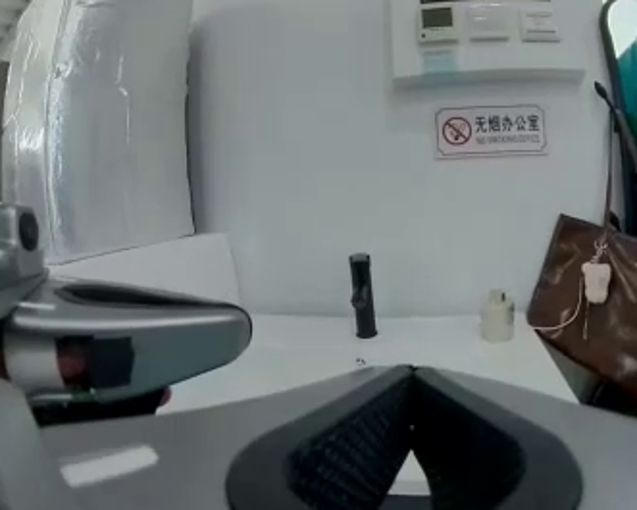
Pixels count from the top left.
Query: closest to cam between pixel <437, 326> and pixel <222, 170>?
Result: Pixel <437, 326>
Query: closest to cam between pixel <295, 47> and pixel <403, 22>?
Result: Pixel <403, 22>
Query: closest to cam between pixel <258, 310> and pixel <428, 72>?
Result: Pixel <428, 72>
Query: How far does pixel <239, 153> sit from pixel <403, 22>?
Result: About 50.7 cm
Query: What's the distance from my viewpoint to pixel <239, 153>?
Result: About 75.4 cm
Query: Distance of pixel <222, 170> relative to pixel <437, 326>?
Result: About 66.7 cm
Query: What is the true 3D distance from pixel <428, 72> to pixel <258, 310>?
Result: About 71.7 cm
